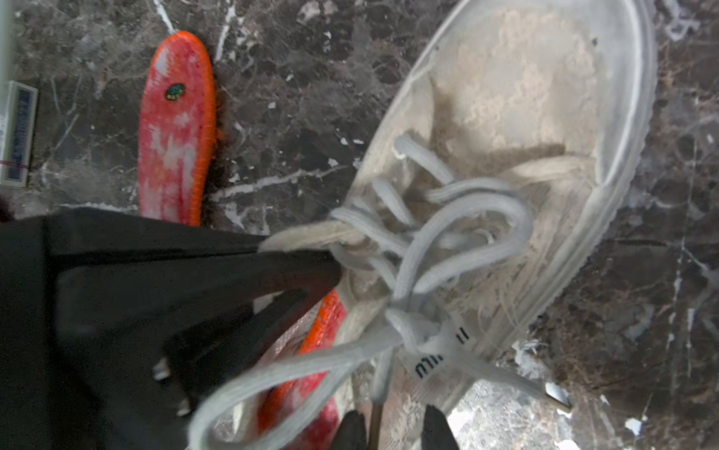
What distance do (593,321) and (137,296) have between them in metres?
0.17

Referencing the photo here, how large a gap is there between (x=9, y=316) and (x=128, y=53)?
0.29 m

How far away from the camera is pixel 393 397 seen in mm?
118

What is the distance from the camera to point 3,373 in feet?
0.22

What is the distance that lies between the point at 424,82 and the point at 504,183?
5.2cm

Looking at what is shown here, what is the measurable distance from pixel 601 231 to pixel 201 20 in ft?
0.94

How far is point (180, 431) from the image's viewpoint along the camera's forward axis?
10.9 cm

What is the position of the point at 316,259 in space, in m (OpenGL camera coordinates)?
(-0.015, -0.012, -0.124)

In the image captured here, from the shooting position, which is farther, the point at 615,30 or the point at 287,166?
the point at 287,166

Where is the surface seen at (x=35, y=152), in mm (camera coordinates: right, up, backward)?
(-302, 64, -347)

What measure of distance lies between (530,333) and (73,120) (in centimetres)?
39.6

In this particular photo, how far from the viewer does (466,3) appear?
5.20 inches

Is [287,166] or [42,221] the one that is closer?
[42,221]

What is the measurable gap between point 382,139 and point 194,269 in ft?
0.27

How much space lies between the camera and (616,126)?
0.10m

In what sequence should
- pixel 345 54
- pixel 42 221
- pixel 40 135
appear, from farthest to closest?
pixel 40 135
pixel 345 54
pixel 42 221

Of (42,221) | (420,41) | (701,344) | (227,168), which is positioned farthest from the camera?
(227,168)

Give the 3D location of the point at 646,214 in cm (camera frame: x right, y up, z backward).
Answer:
(12.2, 0.4, -13.2)

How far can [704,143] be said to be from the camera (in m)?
0.12

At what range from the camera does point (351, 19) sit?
0.20 metres

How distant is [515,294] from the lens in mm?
115

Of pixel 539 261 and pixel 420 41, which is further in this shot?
pixel 420 41

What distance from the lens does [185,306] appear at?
9.1 centimetres
